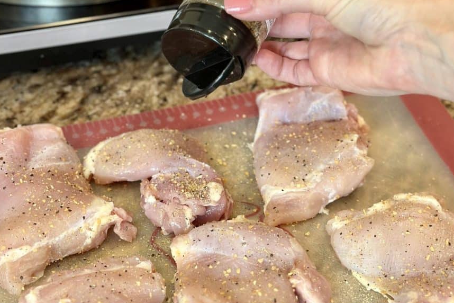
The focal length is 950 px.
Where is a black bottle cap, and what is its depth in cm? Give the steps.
Position in the image: (207, 48)
Endpoints: (175, 14), (236, 79)
Apparent span = √((236 − 175)² + (79 − 14)²) = 89 px
Physical span ≈ 5.6 cm
Depth = focal length × physical span / apparent span = 950 × 5.6 / 89 = 59.8 cm
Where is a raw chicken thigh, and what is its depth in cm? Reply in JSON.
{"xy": [32, 202], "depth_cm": 63.8}
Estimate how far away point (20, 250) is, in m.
0.615
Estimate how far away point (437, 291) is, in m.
0.603
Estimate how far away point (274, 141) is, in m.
0.697
